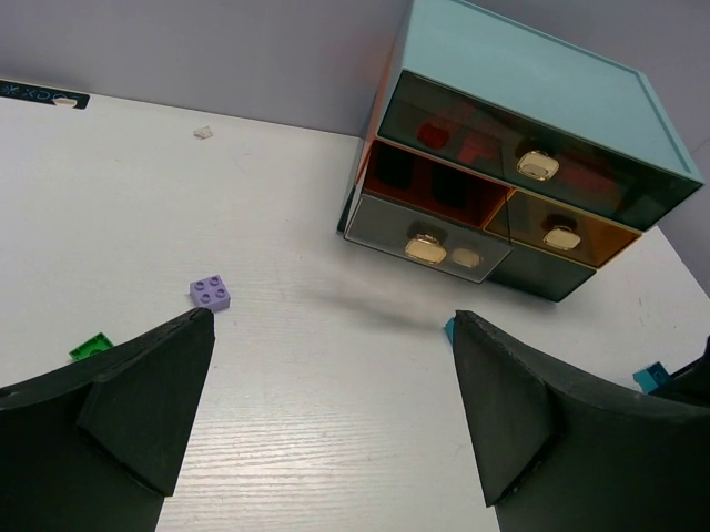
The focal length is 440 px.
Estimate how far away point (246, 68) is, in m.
0.599
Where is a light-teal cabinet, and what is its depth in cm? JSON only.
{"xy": [521, 67], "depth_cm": 48.0}
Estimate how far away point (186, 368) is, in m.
0.126
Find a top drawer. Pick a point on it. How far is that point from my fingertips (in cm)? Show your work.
Where the fingertips would meet: at (330, 319), depth ≈ 14.9 cm
Top drawer: at (534, 156), depth ≈ 42.8 cm
Forward = object depth - fingertip depth = 42.8 - 14.9 = 27.9 cm
Right of the fingertips ≈ 19.1 cm
Down from the fingertips ≈ -12.9 cm
Distance = sqrt(forward^2 + right^2 + down^2) = sqrt(27.9^2 + 19.1^2 + (-12.9)^2) = 36.2 cm
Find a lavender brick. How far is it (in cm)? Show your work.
Location: (211, 292)
Edges: (192, 301), (228, 290)
Apparent size = sqrt((228 - 192)^2 + (301 - 290)^2) = 38 px
True size ≈ 3.7 cm
Depth = focal length * true size / apparent size = 440 * 3.7 / 38 = 42.8 cm
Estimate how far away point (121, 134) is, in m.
0.571
